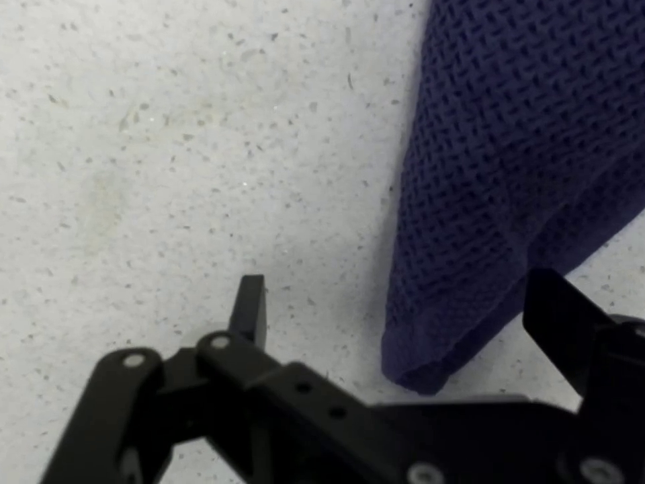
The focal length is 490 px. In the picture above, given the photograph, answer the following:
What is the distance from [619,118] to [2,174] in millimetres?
201

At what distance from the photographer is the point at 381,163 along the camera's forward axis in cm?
17.5

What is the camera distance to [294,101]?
165mm

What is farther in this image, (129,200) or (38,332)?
(38,332)

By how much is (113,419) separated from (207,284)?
0.349 ft

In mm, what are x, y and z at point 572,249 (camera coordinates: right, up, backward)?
(92, -3, -185)

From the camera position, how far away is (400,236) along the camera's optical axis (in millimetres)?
174

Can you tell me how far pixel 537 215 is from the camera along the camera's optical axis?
16.7 cm

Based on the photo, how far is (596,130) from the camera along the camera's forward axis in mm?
148

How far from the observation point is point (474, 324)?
18.4 centimetres

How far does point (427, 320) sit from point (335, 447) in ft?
0.362

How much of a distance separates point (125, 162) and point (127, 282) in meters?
0.049

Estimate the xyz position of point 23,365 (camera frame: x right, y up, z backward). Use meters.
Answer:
(-0.127, -0.052, -0.203)

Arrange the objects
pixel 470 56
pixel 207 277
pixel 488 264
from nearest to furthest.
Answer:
pixel 470 56, pixel 488 264, pixel 207 277

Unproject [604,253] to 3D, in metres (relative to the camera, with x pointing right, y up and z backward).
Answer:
(0.110, -0.005, -0.196)

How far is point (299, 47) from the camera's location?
157 millimetres

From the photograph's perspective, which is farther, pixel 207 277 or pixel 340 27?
pixel 207 277

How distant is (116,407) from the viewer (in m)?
0.091

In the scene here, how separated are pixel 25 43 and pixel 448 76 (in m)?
0.133

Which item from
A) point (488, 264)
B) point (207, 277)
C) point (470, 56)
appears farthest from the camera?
point (207, 277)

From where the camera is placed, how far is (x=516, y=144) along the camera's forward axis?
14.9 centimetres

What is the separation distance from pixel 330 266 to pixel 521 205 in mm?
72
